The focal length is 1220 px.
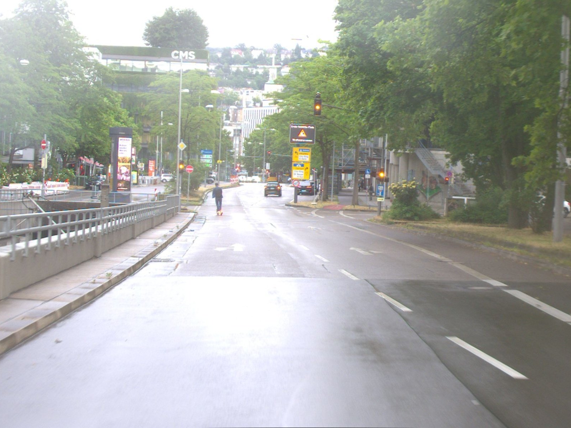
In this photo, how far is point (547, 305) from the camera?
17614mm

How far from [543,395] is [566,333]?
4420 mm

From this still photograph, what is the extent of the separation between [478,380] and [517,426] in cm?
185

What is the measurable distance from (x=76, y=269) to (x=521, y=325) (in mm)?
8816

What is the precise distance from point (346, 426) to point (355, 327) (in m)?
6.08

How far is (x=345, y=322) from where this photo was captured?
15.0 meters

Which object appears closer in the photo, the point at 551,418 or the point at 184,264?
the point at 551,418

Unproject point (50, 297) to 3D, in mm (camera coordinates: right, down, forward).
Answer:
(-3007, 1062, 15710)

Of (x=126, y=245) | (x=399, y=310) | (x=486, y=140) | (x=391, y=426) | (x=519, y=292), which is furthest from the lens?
(x=486, y=140)

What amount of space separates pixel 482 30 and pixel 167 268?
41.4ft

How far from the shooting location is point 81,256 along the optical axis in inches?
852

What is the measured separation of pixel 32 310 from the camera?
1414 cm

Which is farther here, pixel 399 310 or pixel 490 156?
pixel 490 156

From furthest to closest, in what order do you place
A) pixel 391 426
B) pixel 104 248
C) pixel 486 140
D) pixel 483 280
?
pixel 486 140 > pixel 104 248 > pixel 483 280 > pixel 391 426

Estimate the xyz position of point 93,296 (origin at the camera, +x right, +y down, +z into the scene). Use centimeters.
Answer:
(-255, 109, 1628)

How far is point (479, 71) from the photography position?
37555 millimetres

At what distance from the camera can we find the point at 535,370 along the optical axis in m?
11.0

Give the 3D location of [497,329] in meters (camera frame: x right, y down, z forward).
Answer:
(2.50, 1.35, 14.43)

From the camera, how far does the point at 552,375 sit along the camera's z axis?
10.7m

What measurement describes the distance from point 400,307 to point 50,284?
5092 millimetres

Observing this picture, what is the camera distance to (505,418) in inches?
335

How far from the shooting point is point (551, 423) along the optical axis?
8289mm

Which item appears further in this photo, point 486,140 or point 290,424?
point 486,140
